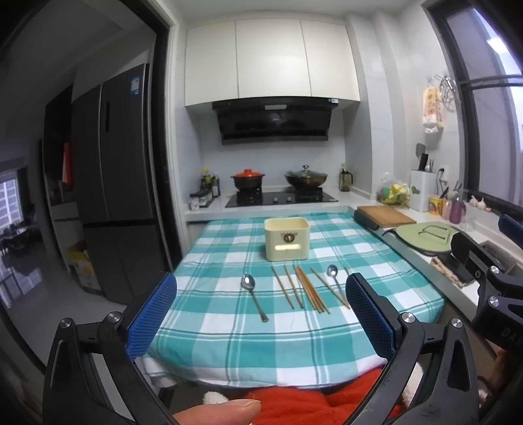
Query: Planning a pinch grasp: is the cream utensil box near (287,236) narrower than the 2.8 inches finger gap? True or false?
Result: false
